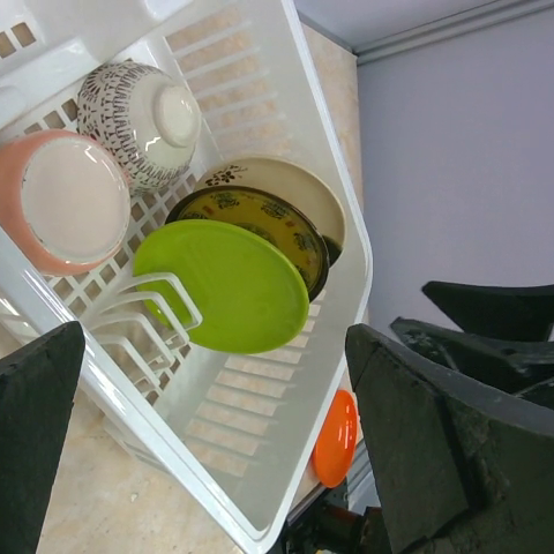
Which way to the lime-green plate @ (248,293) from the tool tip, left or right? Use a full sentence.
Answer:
From the hand's current position, the lime-green plate is to the right.
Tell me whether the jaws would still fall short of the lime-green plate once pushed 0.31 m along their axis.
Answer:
no
